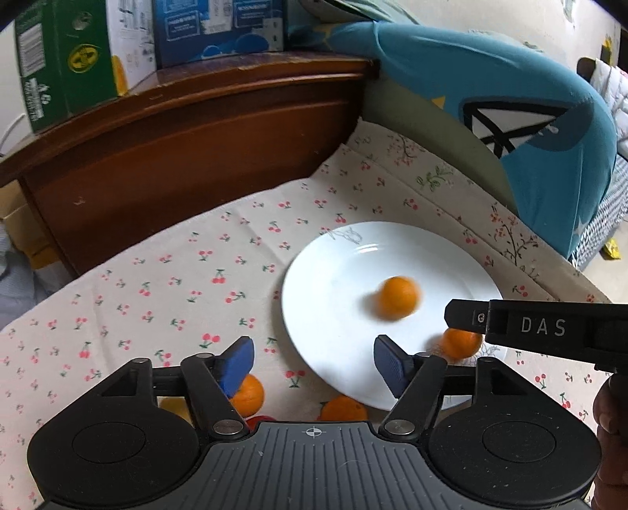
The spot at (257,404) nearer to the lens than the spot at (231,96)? Yes.
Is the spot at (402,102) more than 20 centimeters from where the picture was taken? Yes.
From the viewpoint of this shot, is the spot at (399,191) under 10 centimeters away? No.
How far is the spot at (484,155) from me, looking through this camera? Approx. 23.5 centimeters.
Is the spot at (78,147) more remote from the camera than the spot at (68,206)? No.
